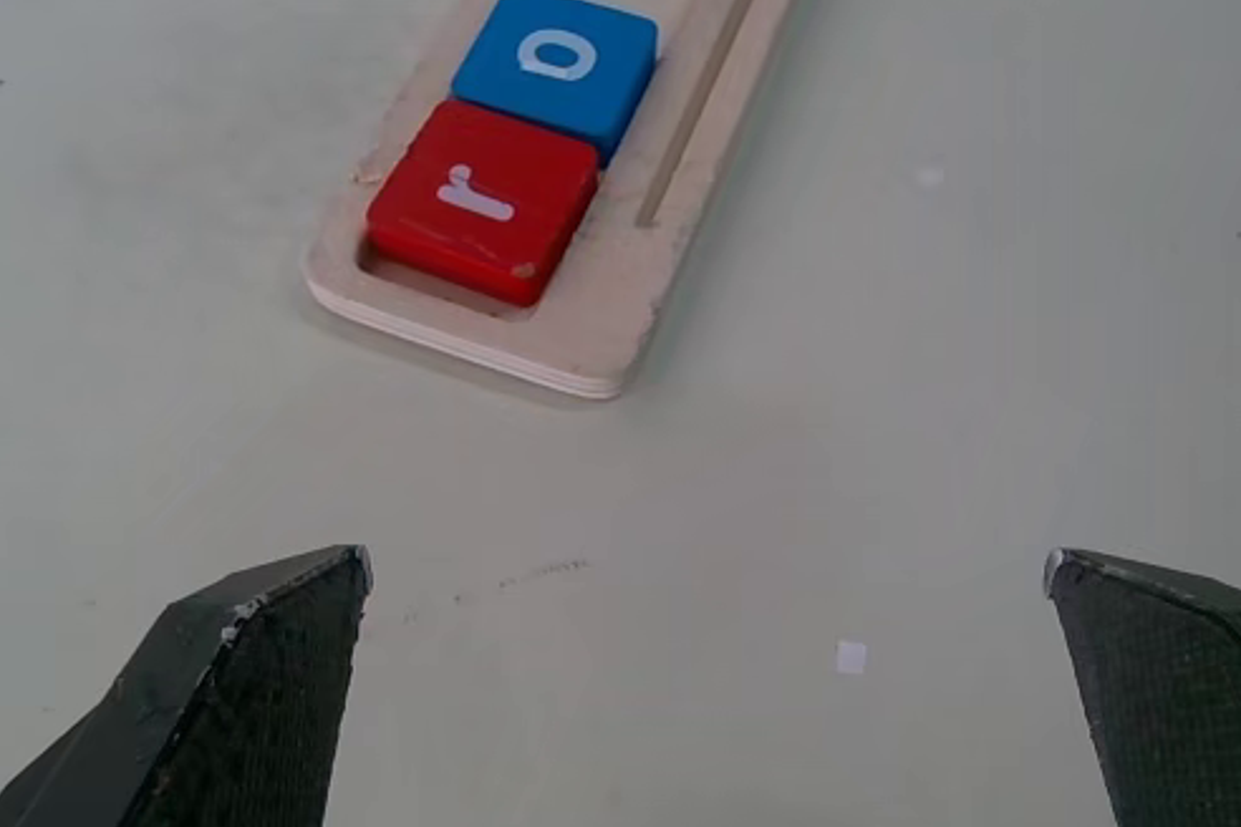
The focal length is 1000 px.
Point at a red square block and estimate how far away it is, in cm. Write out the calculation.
Position in the image: (488, 195)
Edge pixels: (397, 169), (573, 232)
Apparent size = sqrt((573 - 397)^2 + (232 - 169)^2) = 187 px
Physical size: about 3.3 cm
Distance = focal length * physical size / apparent size = 1000 * 3.3 / 187 = 17.6 cm
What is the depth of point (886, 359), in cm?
17.0
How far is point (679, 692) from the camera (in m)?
0.145
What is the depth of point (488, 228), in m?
0.166
